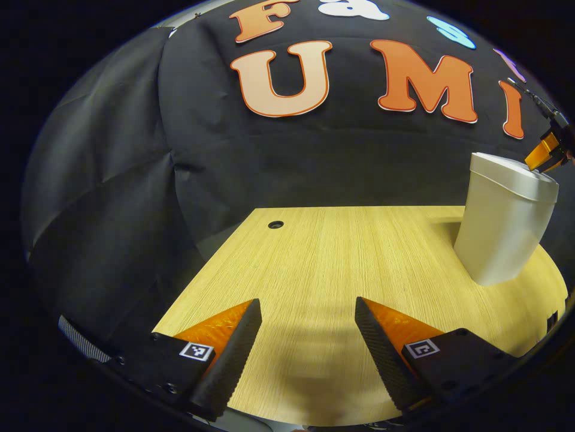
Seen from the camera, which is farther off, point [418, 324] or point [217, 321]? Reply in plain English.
Seen from the camera, of point [418, 324] and point [217, 321] the further one is point [217, 321].
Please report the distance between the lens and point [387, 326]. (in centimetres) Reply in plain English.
The scene depth at point [387, 326] is 8.4 centimetres.
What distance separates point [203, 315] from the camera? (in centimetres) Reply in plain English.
In this image, the depth of point [203, 315] is roughly 26.8 centimetres.
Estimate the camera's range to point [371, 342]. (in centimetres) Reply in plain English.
Relative to the camera, point [371, 342] sits at a depth of 8.6 centimetres.
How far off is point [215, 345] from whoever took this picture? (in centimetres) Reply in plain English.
In camera coordinates, point [215, 345] has a depth of 7.3 centimetres.
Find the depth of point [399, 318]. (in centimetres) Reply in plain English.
The distance between the lens and point [399, 318] is 8.9 centimetres.
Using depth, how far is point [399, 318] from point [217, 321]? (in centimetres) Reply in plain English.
A string stretched from point [399, 318] to point [217, 321] would measure 11.6 centimetres.
